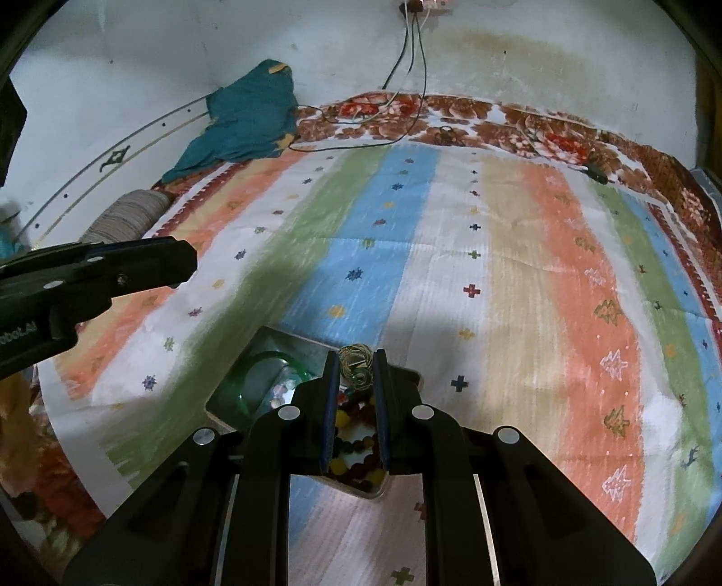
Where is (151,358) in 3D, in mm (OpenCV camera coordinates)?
(-269, 82, 276)

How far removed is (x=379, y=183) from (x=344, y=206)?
95mm

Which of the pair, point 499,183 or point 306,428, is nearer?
point 306,428

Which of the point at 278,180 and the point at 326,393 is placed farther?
the point at 278,180

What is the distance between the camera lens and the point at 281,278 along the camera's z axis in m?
0.351

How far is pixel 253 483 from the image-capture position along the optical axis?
0.050 m

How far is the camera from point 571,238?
333 mm

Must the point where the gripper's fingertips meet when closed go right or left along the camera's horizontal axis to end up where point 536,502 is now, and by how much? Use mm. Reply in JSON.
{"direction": "right", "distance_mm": 39}

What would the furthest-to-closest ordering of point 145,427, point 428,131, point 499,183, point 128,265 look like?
point 428,131 → point 499,183 → point 145,427 → point 128,265

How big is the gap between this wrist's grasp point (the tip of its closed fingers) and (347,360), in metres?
0.011

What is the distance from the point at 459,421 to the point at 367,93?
1.032 metres

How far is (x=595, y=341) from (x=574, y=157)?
0.613m

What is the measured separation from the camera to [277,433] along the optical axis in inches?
2.68

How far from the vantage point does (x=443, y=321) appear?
10.86 inches

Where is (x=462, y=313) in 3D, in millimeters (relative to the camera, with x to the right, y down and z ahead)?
(107, 20, 278)

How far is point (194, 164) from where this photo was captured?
0.708 m

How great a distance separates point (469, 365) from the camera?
0.783ft

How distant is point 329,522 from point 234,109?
1158 mm

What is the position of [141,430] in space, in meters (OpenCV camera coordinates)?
(-0.243, 0.152, 0.208)

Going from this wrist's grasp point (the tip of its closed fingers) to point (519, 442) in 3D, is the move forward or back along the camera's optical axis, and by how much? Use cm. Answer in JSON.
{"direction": "back", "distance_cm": 6.9}

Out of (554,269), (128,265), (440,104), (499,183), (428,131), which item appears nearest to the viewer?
(128,265)

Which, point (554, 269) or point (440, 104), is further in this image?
point (440, 104)

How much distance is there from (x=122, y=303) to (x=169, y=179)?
0.558 m

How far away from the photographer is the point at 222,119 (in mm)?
744

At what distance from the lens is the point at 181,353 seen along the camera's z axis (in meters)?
0.279

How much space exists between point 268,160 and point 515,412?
77.4 centimetres

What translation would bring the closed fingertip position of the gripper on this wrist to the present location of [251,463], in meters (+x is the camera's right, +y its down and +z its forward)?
(-0.028, 0.005, -0.074)
